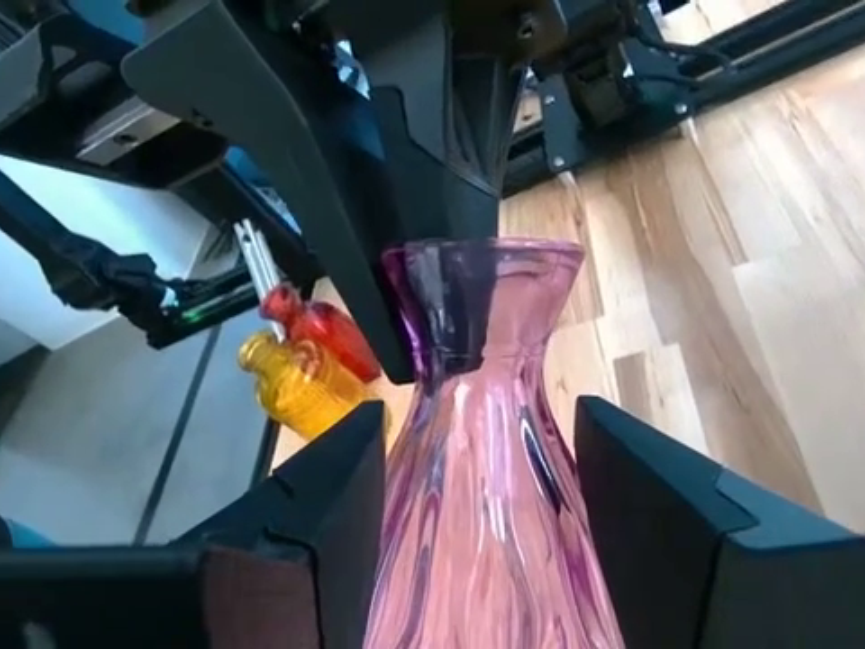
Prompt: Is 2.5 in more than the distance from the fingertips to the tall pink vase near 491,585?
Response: Yes.

